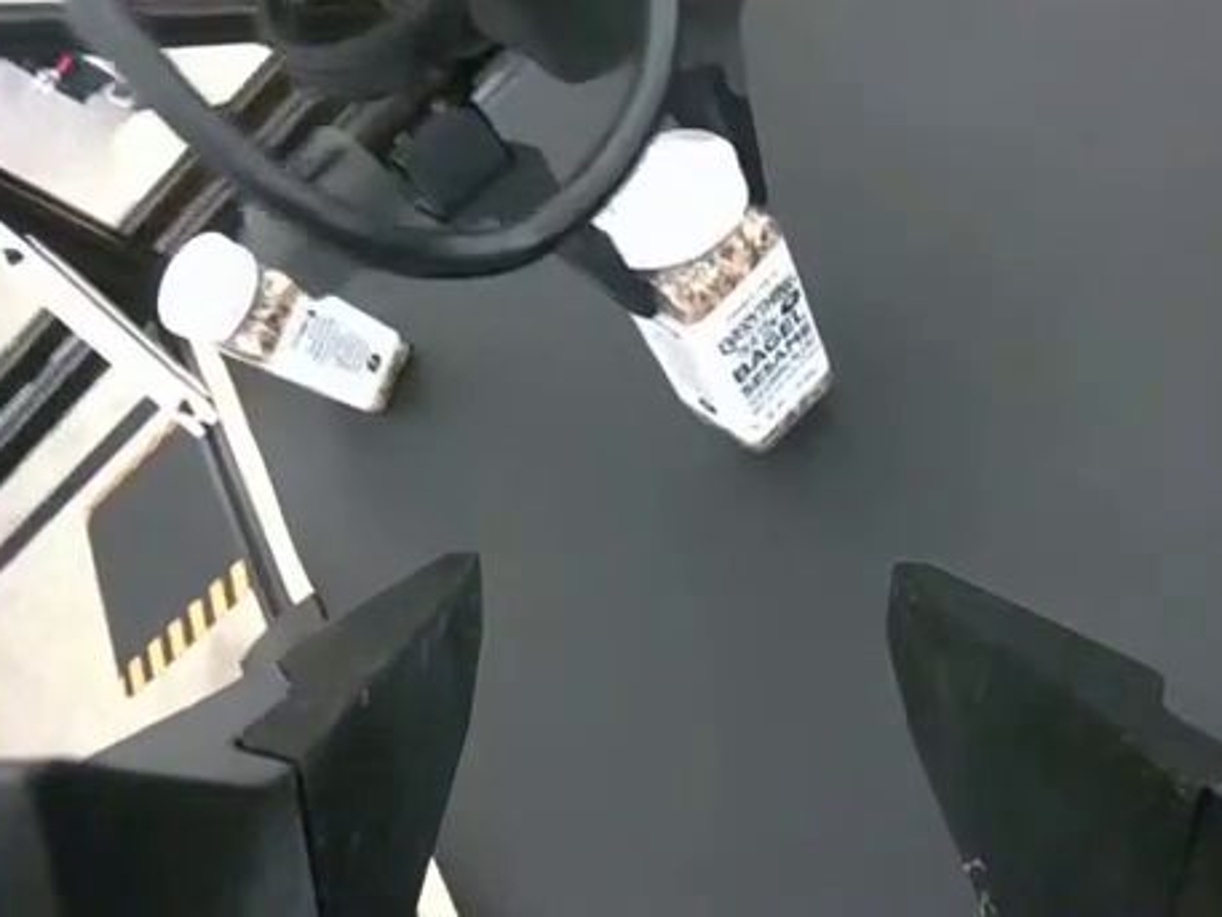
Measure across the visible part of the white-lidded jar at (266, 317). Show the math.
True size ≈ 11.0 cm
Edge pixels: (166, 267), (393, 381)
Size in the image = √((393 − 166)² + (381 − 267)²) = 254 px
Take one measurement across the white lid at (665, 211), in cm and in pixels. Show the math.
True size ≈ 4.3 cm
Edge pixels: (622, 255), (732, 145)
Size in the image = √((732 − 622)² + (255 − 145)²) = 156 px
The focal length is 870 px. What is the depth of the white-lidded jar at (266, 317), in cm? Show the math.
Depth = focal length × true size ÷ size in the image = 870 × 11.0 ÷ 254 = 37.7 cm
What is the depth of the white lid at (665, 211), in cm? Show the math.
Depth = focal length × true size ÷ size in the image = 870 × 4.3 ÷ 156 = 24.0 cm
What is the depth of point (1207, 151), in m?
0.290
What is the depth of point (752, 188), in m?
0.261
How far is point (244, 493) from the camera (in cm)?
46.7
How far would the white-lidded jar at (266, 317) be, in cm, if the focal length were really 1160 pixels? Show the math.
Depth = focal length × true size ÷ size in the image = 1160 × 11.0 ÷ 254 = 50.2 cm
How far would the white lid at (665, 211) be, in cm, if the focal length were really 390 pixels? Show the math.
Depth = focal length × true size ÷ size in the image = 390 × 4.3 ÷ 156 = 10.8 cm
